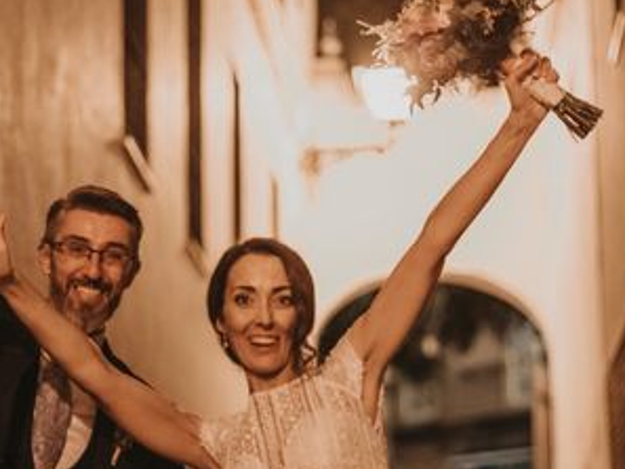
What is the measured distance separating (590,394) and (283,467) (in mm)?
12348

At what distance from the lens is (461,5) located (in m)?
4.49

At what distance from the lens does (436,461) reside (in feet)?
147

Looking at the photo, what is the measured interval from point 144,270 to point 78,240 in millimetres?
6205

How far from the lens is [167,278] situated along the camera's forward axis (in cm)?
1099

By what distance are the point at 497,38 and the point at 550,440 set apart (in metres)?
18.4

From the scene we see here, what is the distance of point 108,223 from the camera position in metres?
3.94

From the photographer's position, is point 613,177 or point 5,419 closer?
point 5,419

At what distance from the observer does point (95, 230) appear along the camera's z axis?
3932 mm

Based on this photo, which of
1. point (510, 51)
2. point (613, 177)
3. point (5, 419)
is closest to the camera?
point (5, 419)

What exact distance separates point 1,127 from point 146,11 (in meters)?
3.71

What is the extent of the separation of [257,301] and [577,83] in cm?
1234

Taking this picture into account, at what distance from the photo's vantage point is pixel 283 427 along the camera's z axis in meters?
4.03

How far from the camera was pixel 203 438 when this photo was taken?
414cm

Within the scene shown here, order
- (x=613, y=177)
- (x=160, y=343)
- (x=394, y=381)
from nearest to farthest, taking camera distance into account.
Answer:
(x=160, y=343), (x=613, y=177), (x=394, y=381)

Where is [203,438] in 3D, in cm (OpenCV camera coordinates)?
(-25, 47, 414)

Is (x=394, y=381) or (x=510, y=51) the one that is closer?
(x=510, y=51)

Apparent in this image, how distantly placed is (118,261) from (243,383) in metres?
11.3

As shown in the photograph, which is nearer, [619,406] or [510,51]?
[510,51]

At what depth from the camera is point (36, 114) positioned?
7.97 metres

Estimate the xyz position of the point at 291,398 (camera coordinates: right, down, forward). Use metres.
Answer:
(-0.05, 0.37, 4.07)

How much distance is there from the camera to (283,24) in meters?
18.8

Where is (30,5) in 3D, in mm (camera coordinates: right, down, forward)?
(-1235, -1007, 7951)
